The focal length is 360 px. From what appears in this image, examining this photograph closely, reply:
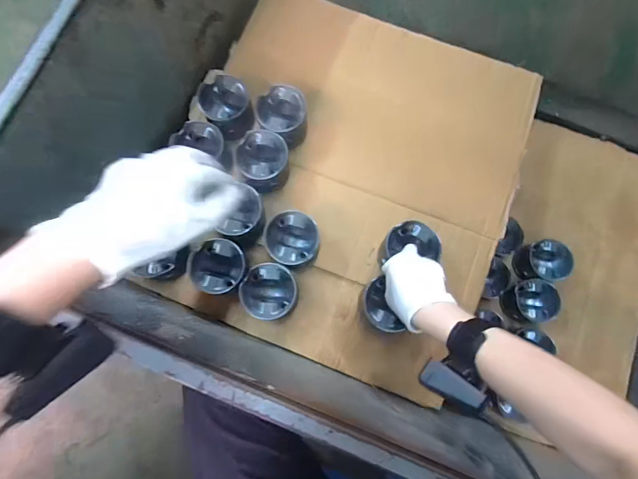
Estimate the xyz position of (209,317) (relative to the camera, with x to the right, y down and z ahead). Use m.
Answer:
(-0.189, 0.135, 0.626)

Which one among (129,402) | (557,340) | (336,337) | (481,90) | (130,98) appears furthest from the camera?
(129,402)

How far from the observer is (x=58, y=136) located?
43.2 centimetres

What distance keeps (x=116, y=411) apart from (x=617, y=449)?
1.060m

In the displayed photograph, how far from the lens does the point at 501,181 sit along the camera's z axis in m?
0.669

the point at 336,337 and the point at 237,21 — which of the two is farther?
the point at 237,21

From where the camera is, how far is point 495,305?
0.761m

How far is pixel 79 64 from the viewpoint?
44.1 centimetres

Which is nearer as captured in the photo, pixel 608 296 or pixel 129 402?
pixel 608 296

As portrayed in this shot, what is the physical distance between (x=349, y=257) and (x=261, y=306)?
183 millimetres

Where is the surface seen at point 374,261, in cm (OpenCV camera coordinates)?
(10.0, 4.0, 64.5)

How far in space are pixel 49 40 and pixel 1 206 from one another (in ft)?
0.623

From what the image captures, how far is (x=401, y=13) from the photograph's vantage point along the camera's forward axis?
47.90 inches

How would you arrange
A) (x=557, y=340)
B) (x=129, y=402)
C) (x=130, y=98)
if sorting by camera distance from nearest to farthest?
(x=130, y=98) → (x=557, y=340) → (x=129, y=402)

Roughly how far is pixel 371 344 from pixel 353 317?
58 mm

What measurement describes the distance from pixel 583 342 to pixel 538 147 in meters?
0.445

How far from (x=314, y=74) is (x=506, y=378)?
61.1 centimetres

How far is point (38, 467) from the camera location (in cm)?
93.5

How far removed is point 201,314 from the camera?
0.622m

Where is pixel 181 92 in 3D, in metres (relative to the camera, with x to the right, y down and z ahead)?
(-0.245, -0.262, 0.642)

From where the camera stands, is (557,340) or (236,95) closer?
(236,95)

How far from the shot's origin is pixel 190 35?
62.1 cm

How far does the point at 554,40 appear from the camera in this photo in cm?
115.8
